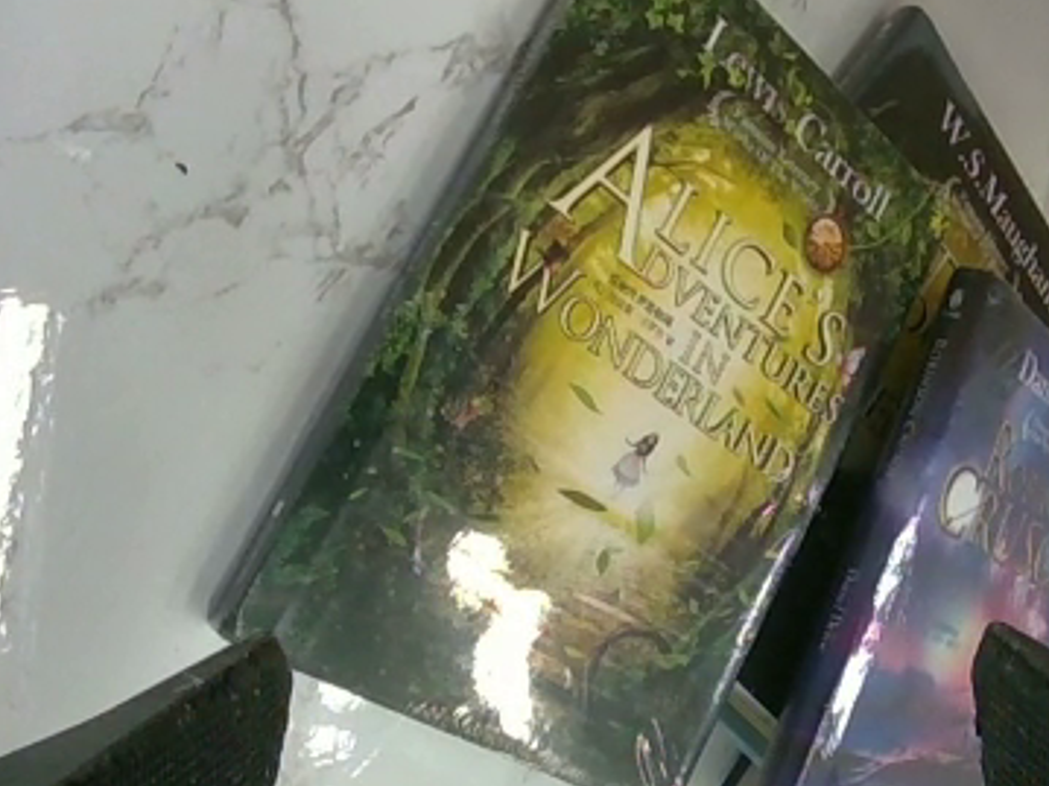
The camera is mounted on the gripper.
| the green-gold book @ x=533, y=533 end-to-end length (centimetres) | 21.4 |
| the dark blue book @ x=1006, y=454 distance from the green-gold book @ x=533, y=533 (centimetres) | 18.1 |
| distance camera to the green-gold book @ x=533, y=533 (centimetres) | 30.2 |
